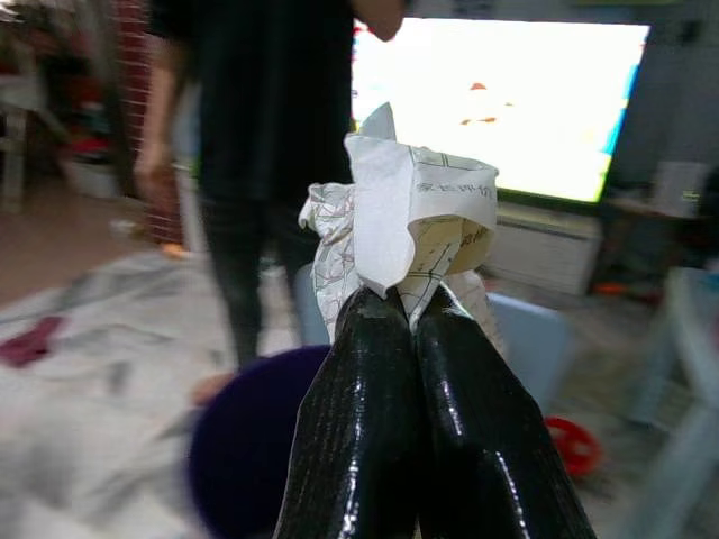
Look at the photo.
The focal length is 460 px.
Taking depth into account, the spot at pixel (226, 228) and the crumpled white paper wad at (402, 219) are 36 in apart.
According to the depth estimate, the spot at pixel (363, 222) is 4 in from the camera.
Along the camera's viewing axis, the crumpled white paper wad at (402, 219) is 3 in out.
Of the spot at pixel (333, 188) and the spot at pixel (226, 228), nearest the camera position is the spot at pixel (333, 188).
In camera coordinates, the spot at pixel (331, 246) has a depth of 5 in.
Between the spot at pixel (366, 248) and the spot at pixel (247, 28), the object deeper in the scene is the spot at pixel (247, 28).
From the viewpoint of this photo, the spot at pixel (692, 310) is 36 in away.
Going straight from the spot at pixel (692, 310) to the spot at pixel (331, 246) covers 41 in.
